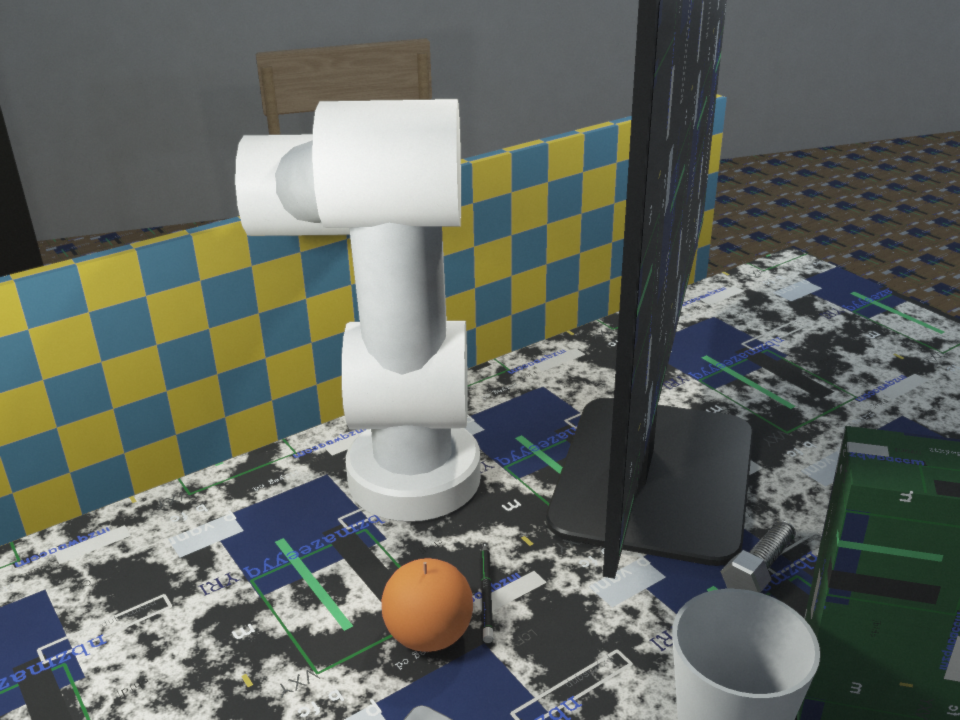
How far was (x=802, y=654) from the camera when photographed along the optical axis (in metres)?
0.638

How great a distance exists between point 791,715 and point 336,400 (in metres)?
0.726

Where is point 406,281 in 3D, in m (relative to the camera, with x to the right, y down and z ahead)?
(-0.057, -0.061, 0.777)

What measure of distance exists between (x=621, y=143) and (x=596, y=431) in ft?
1.604

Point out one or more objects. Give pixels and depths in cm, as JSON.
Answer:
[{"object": "bolt", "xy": [758, 559], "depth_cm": 79.5}]

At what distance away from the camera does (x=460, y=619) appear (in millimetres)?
735

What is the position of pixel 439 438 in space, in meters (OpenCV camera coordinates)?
(-0.036, 0.070, 0.883)

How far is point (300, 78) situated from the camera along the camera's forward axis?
7.874ft

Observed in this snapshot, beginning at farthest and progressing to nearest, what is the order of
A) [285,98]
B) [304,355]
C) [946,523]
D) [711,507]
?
[285,98], [304,355], [711,507], [946,523]

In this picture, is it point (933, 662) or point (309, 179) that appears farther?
point (309, 179)

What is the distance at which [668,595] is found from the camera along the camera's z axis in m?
0.806

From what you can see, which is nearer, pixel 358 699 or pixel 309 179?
pixel 358 699

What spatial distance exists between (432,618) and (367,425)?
0.200 metres

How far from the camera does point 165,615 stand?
796 millimetres

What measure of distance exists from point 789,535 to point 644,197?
43.9 centimetres

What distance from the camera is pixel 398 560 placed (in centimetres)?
84.6

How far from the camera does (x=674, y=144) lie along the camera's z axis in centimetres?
62.4

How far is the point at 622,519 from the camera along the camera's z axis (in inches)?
24.36
